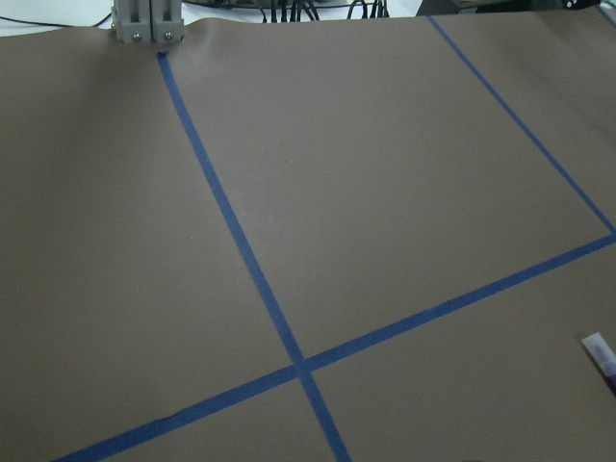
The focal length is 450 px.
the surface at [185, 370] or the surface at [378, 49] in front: surface at [185, 370]
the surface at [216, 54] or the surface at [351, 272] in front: surface at [351, 272]
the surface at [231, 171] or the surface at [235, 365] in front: surface at [235, 365]
